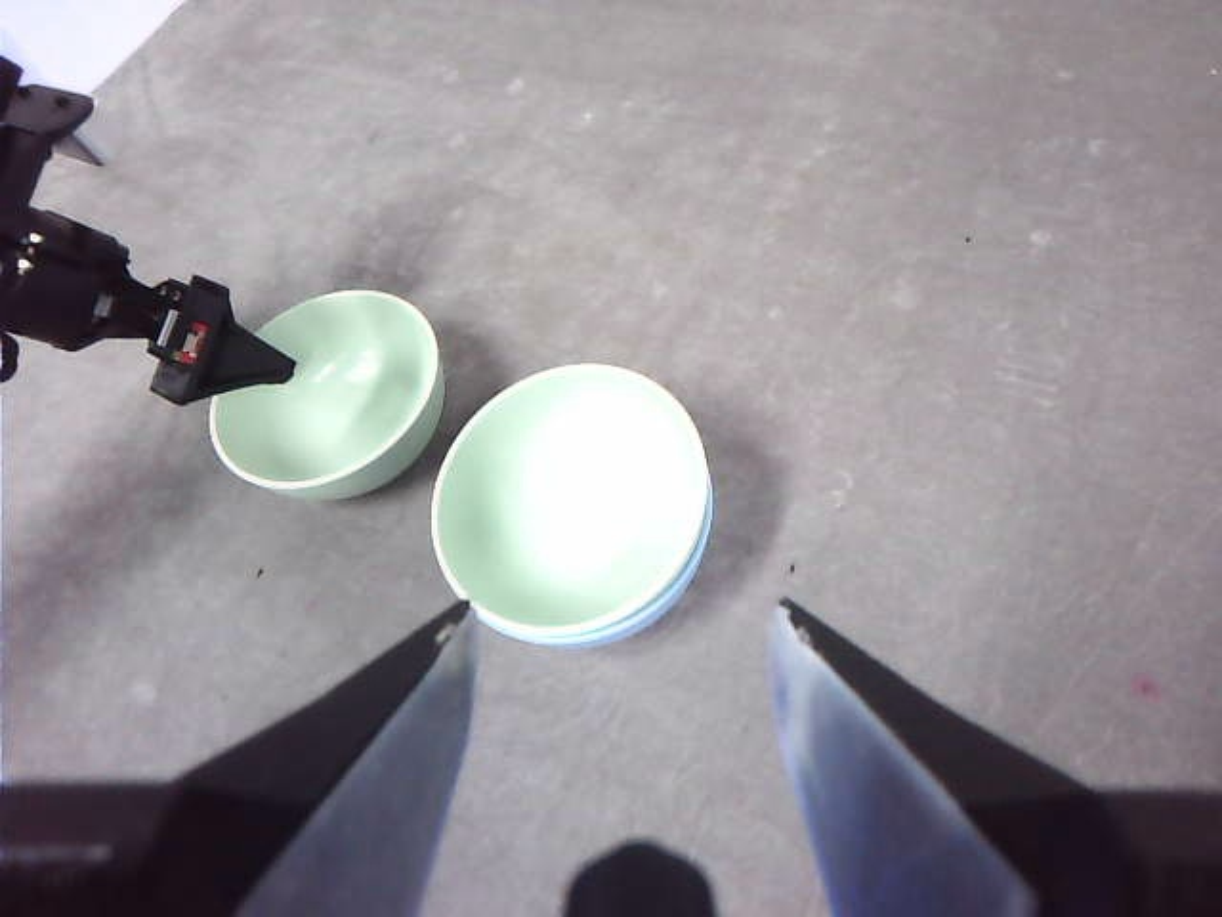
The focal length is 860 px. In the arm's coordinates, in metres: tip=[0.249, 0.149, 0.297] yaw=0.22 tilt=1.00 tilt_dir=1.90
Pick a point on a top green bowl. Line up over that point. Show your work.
Top green bowl: pixel (329, 434)
Where the gripper would land: (728, 906)
Gap right in the picture ≈ -0.228 m
Gap up in the picture ≈ 0.259 m
Picture right, in the arm's axes = (cos(yaw), sin(yaw)) = (cos(0.22), sin(0.22)) = (0.976, 0.218)
Picture up, in the arm's axes = (-sin(yaw), cos(yaw)) = (-0.218, 0.976)
Move = gap right × picture right + gap up × picture up = -0.228 × (0.976, 0.218) + 0.259 × (-0.218, 0.976) = (-0.279, 0.203) m
New position = tip + move = (0.249, 0.149) + (-0.279, 0.203) = (-0.030, 0.352) m
Length of the move = √((-0.279)² + 0.203²) = 0.345 m
Lined up before the move (within 0.02 m)? 0.345 ≥ 0.02, so no
